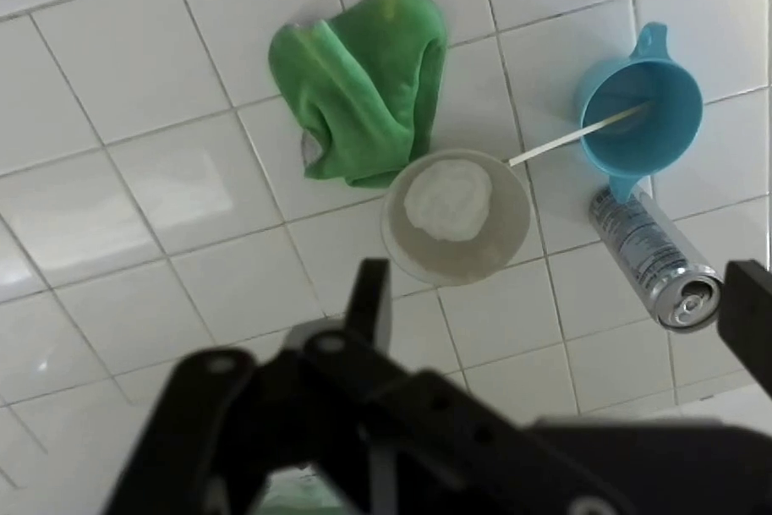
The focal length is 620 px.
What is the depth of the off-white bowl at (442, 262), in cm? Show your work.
True size ~ 13.0 cm
Opposite edges: (381, 217), (530, 217)
Size in pixels = 530 - 381 = 149 px
Distance = focal length * true size / size in pixels = 620 * 13.0 / 149 = 54.1 cm
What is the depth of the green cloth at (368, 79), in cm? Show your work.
True size ~ 13.2 cm
Opposite edges: (346, 10), (398, 171)
Size in pixels = sqrt((398 - 346)**2 + (171 - 10)**2) = 169 px
Distance = focal length * true size / size in pixels = 620 * 13.2 / 169 = 48.4 cm
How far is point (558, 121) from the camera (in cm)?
54.1
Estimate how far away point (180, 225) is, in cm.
55.1
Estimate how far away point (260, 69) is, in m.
0.495
